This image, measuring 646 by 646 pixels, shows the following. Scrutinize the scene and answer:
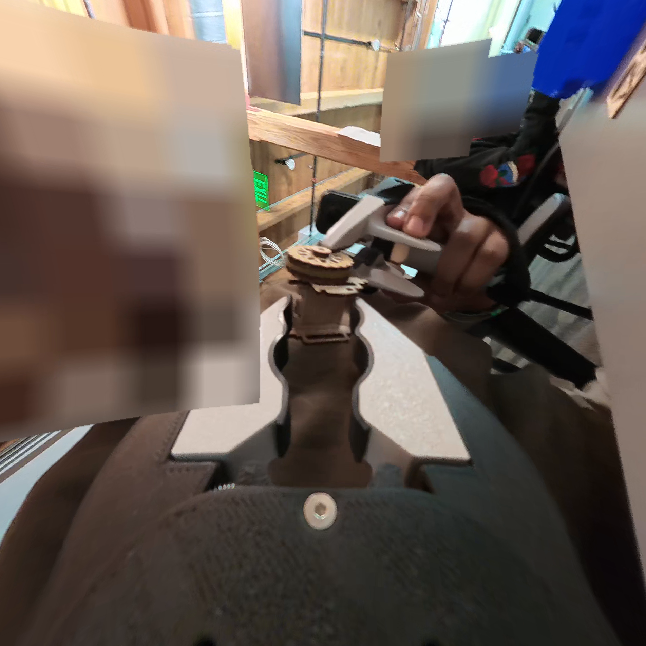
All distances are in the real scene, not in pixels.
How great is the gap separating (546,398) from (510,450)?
15.9 centimetres

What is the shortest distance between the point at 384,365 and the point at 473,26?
7217 millimetres

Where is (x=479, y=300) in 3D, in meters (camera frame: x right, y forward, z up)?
(0.131, 0.228, 0.020)

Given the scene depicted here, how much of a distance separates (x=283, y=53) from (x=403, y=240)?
2.706 metres

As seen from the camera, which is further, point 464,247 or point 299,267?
point 464,247

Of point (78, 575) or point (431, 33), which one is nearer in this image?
point (78, 575)

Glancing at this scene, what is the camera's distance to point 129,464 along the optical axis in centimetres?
6.1

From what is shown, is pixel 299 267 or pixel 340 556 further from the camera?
pixel 299 267

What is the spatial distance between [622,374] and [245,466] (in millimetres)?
146

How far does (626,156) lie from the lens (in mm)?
205

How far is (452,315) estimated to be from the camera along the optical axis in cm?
28.3

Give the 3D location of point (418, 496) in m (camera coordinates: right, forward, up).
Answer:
(0.018, 0.052, -0.033)

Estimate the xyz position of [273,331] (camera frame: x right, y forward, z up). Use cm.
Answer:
(-1.9, 10.5, -0.3)

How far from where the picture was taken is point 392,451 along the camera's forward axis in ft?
0.221

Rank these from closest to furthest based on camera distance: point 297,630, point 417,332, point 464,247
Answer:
point 297,630
point 464,247
point 417,332

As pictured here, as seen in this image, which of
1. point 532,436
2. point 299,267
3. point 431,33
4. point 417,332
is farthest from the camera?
point 431,33

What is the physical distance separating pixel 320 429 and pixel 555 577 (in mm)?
174

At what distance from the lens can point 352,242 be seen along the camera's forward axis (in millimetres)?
159

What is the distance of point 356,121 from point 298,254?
19.636ft

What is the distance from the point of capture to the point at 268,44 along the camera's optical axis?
2015mm

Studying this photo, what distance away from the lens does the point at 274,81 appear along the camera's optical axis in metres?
2.143

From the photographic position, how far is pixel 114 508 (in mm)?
54

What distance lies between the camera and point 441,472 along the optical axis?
60 mm
